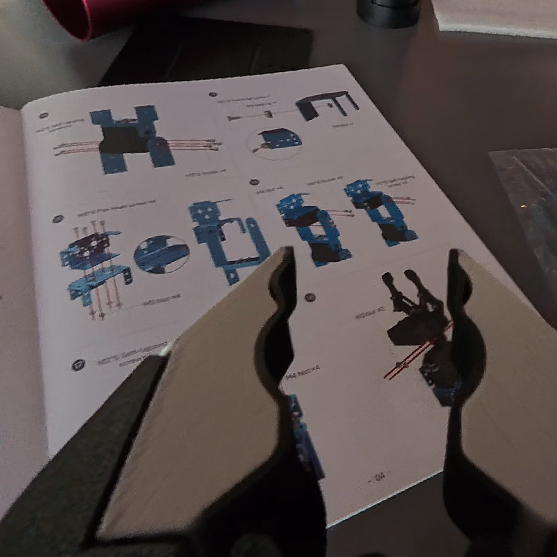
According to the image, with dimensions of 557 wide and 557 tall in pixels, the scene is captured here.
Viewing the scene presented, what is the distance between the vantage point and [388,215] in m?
0.246

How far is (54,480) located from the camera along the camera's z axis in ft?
0.248

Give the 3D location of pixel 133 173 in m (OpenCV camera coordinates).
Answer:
(-0.073, -0.056, 0.269)

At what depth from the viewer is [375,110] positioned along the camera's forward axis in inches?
12.18

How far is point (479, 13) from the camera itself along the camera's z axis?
388 mm

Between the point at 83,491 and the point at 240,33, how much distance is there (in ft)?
1.236

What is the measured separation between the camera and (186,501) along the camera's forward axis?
68 millimetres

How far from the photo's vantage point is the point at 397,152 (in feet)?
0.919

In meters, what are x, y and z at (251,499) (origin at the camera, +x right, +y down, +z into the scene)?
(-0.003, 0.032, 0.068)

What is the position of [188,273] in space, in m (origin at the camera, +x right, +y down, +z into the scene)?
(-0.039, -0.002, 0.227)

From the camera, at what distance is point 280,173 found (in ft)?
0.887

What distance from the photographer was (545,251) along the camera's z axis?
0.730 ft

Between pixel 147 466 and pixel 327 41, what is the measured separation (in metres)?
0.372

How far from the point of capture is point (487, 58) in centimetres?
35.0
